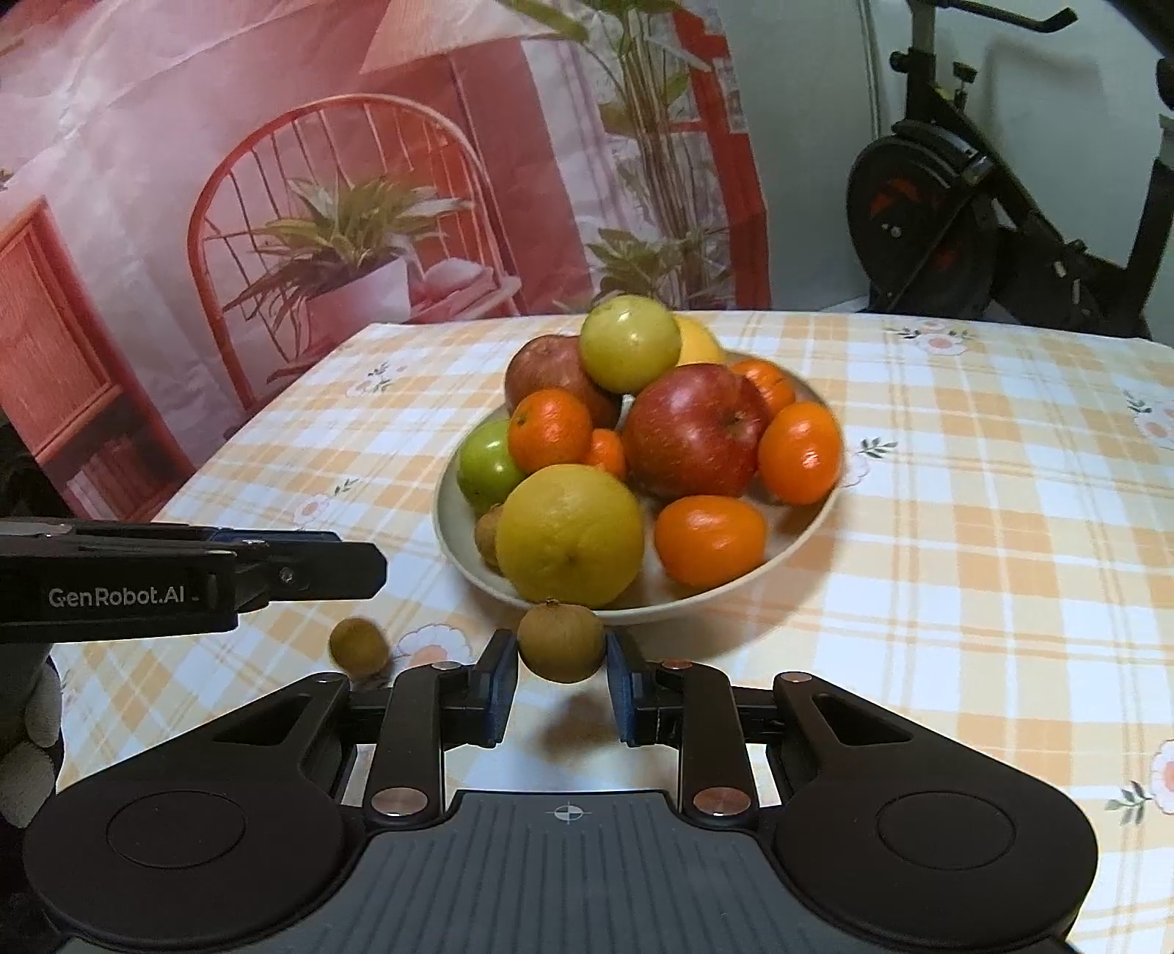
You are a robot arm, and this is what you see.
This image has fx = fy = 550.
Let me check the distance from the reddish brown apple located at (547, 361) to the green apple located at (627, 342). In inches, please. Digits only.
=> 2.1
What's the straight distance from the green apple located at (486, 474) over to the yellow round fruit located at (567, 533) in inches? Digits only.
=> 3.0
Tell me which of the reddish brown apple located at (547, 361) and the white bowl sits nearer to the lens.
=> white bowl
